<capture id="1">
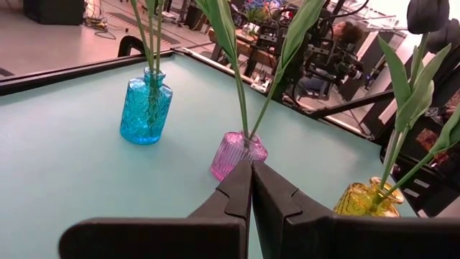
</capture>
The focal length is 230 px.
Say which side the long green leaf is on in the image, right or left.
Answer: Right.
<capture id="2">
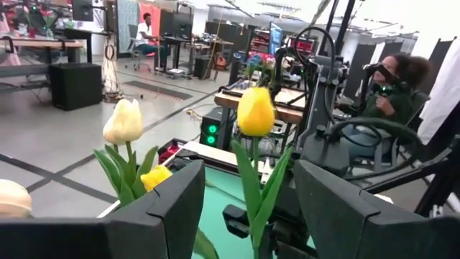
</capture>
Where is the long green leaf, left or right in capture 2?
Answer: Left.
